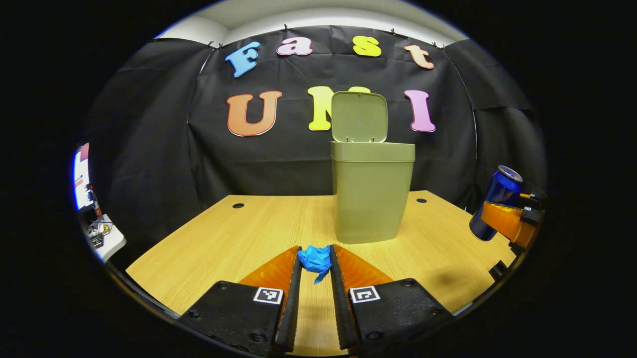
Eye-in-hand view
Operator: Work out how far the olive-green garbage bin at (372, 199) is from the camera's viewpoint. Give it in centimeters.
Robot: About 35.0 cm.
Operator: The crumpled blue paper at (315, 260) or the wooden desk at (233, 238): which one is nearer the camera?
Robot: The crumpled blue paper.
Operator: The surface at (368, 216) is how far from the camera in centimeters?
Robot: About 36.3 cm.
Operator: does the surface at (379, 146) exceed 70 cm in distance from the camera
Robot: No.
Operator: How far back from the lens is the surface at (248, 109) in centimeters?
Robot: About 74.3 cm.
Operator: What's the camera depth reading for the surface at (201, 119) in centimeters?
Robot: About 69.4 cm.
Operator: Depth comparison between the surface at (309, 220) and the surface at (382, 251): which is farther?
Robot: The surface at (309, 220).
